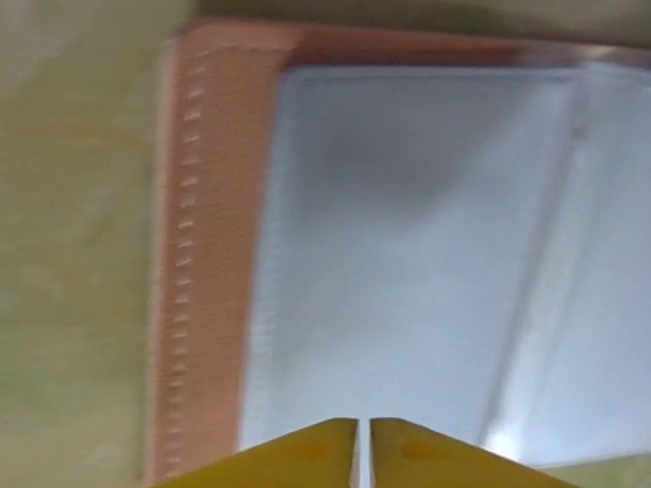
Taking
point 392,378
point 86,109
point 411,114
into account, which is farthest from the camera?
point 392,378

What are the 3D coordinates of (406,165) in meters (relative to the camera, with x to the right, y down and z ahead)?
(0.013, -0.013, 0.103)

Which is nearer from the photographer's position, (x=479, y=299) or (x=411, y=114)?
(x=411, y=114)

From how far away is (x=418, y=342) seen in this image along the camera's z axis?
12.4 cm

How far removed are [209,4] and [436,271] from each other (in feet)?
0.202

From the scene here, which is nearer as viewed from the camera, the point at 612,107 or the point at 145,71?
the point at 145,71

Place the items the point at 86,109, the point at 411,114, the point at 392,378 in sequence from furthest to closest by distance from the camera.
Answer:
the point at 392,378
the point at 411,114
the point at 86,109

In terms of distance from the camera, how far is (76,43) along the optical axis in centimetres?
7.5

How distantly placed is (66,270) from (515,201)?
0.077m

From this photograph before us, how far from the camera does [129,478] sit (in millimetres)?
109

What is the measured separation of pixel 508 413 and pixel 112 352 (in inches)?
3.68

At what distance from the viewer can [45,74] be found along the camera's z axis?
0.075 metres

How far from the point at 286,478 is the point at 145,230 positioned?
0.038 m

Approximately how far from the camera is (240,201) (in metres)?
0.094

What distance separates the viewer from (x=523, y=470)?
7.4 cm

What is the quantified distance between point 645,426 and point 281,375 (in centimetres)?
11.8

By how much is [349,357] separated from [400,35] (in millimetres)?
57

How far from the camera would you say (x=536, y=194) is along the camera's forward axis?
12.0cm

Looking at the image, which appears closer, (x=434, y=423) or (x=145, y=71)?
(x=145, y=71)

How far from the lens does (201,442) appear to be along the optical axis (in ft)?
0.368

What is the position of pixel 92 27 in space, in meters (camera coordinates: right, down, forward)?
(-0.027, -0.025, 0.075)

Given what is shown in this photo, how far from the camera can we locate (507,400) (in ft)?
0.481

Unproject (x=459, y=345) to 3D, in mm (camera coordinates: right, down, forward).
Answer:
(27, 20, 130)
